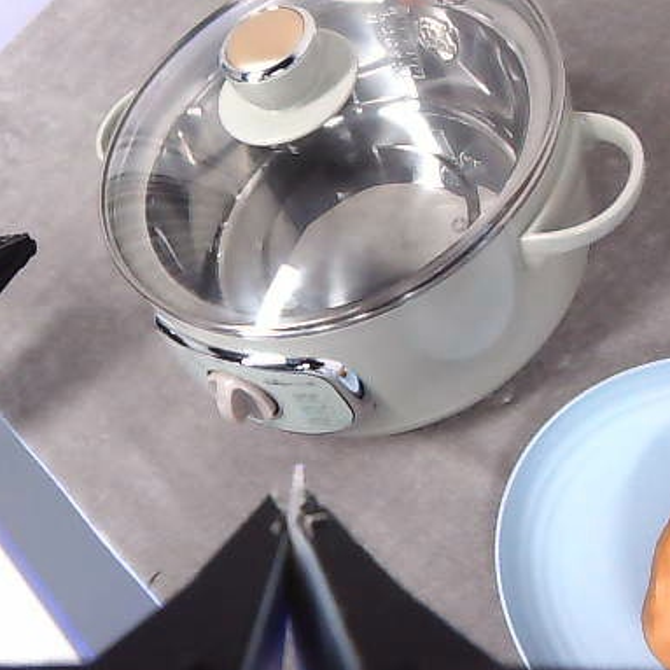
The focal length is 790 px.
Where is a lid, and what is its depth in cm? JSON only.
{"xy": [341, 133], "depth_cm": 49.0}
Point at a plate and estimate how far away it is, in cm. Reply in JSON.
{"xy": [595, 485], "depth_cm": 39.0}
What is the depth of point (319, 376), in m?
0.367
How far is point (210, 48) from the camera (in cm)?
44.1
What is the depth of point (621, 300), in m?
0.436
